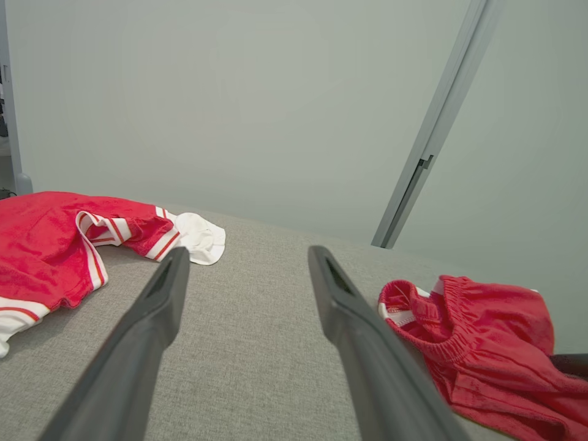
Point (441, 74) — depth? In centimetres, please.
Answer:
Approx. 66.7 centimetres
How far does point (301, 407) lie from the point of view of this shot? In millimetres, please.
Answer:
Approx. 218 millimetres
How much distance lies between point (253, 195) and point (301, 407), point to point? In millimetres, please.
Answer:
Approx. 580 millimetres
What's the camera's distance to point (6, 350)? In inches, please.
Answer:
Approx. 7.2 inches
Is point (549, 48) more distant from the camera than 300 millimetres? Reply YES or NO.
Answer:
YES
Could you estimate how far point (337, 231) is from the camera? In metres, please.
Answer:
Approx. 0.804 metres
